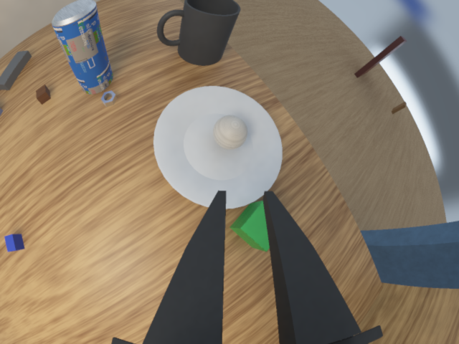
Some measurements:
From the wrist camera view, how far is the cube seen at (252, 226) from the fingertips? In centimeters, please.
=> 8.5 cm.
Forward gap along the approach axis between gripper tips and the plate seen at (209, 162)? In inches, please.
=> 4.3 in.
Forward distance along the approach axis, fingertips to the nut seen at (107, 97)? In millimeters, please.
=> 145 mm.
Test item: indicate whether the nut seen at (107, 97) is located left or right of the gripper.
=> Left.
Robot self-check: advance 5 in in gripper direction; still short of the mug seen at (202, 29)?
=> Yes.
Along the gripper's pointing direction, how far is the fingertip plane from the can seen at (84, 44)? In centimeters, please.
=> 9.2 cm.
